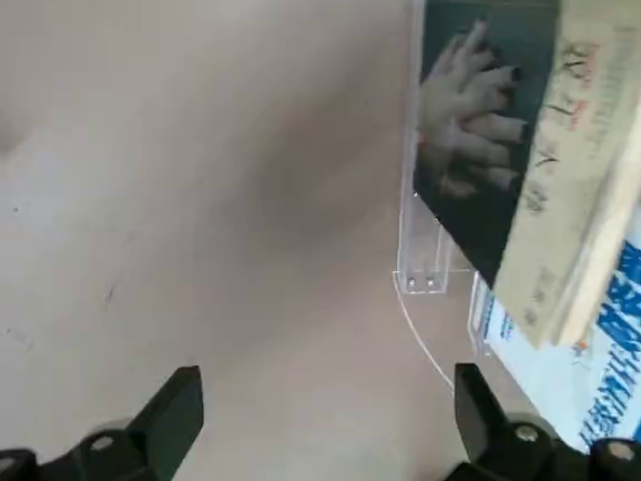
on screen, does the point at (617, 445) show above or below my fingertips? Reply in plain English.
In the picture, the point at (617, 445) is below the fingertips.
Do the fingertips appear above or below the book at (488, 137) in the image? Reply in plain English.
In the image, the fingertips are below the book at (488, 137).
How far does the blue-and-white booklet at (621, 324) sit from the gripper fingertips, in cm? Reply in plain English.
From the end effector fingertips to the blue-and-white booklet at (621, 324) it is 15.2 cm.
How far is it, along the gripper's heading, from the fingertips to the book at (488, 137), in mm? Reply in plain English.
The approach-axis offset between the TCP and the book at (488, 137) is 112 mm.
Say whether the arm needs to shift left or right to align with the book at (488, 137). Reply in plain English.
Compared with the jaws, the book at (488, 137) is off to the right.
